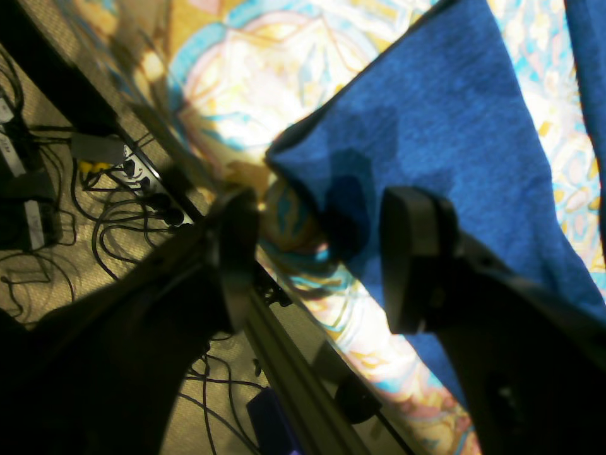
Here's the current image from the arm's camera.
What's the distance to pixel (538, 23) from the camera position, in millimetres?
153 mm
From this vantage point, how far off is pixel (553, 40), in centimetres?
16 cm
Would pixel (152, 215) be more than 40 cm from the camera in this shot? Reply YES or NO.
YES
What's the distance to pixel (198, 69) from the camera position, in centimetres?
11 cm
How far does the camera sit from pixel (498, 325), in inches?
3 in
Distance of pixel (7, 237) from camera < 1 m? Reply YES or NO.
YES
